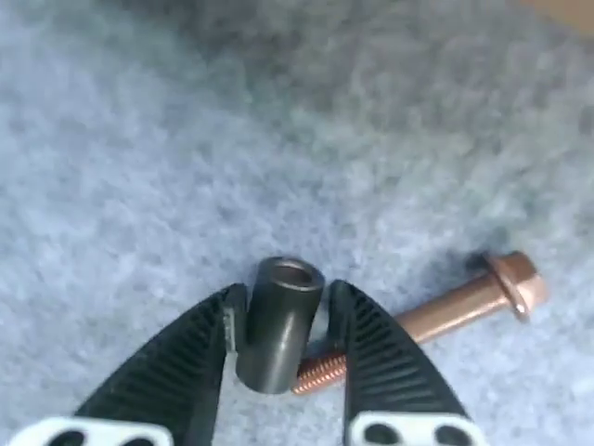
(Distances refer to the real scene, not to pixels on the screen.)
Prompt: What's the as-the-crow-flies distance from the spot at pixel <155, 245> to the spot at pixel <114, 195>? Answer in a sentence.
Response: The spot at pixel <155, 245> and the spot at pixel <114, 195> are 1.7 centimeters apart.

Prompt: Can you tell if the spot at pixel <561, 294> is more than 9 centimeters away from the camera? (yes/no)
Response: yes

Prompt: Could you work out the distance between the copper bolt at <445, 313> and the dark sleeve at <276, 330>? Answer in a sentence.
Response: The distance separating the copper bolt at <445, 313> and the dark sleeve at <276, 330> is roughly 4.6 centimeters.

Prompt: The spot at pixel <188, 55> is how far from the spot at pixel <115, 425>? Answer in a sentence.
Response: Between the spot at pixel <115, 425> and the spot at pixel <188, 55>, the distance is 8.1 centimeters.

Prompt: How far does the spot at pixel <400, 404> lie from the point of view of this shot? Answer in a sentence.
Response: The camera sees the spot at pixel <400, 404> at a depth of 8.2 centimeters.

